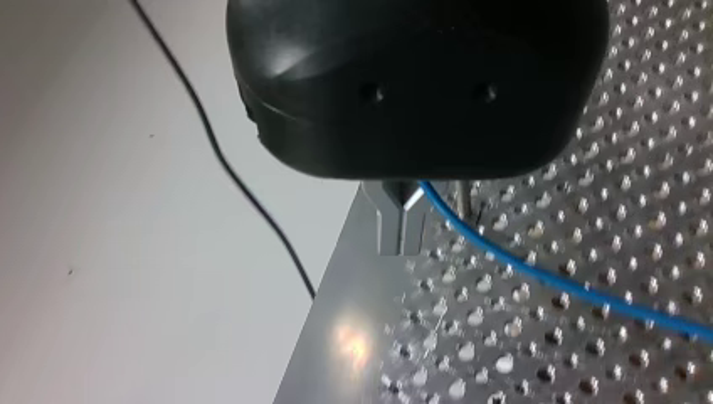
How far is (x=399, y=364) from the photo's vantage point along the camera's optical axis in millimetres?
276

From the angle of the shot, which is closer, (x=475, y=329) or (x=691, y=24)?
(x=475, y=329)

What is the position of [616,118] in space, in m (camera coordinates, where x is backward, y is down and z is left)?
(-0.316, -0.061, -0.156)

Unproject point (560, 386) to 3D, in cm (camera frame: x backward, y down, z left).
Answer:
(-25.5, 8.4, -9.9)

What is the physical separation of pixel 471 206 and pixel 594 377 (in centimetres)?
11.5

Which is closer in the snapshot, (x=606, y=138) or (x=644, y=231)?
(x=644, y=231)

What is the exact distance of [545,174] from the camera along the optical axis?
30.7 centimetres

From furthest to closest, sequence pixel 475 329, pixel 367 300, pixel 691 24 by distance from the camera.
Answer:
pixel 691 24 > pixel 367 300 > pixel 475 329

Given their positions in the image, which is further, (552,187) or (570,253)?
(552,187)

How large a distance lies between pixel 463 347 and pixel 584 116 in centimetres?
16.4

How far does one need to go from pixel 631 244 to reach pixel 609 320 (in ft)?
0.148

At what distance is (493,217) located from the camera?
304mm

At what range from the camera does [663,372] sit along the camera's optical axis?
0.816 ft

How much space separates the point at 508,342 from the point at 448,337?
31 millimetres

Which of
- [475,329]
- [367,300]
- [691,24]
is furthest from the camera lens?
[691,24]

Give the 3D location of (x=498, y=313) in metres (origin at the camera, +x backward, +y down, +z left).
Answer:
(-0.277, 0.052, -0.074)

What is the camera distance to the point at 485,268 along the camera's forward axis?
0.290 metres

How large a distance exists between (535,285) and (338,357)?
115 millimetres

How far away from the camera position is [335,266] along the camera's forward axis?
311mm

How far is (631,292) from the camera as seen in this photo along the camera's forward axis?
0.878 feet

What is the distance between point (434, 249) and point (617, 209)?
4.12 inches

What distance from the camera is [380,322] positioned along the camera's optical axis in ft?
0.948

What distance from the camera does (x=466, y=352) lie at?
0.893 ft
